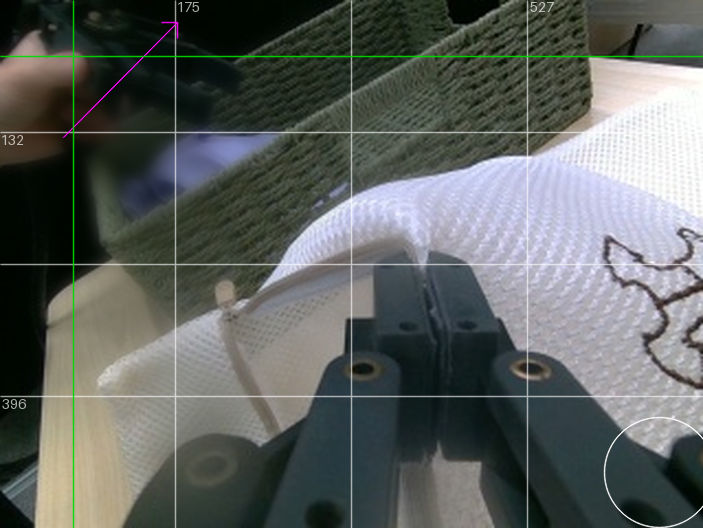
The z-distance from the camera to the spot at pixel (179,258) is 11.3 in.
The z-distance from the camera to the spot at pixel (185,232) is 11.1 in.
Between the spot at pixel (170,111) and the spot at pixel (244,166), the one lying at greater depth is the spot at pixel (170,111).
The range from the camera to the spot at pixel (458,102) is 13.2 in.
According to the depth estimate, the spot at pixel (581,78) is 14.9 in from the camera.
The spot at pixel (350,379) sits 2.7 in from the camera.
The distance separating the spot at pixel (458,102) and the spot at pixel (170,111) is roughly 7.8 in.
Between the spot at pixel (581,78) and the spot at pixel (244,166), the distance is 11.2 in.
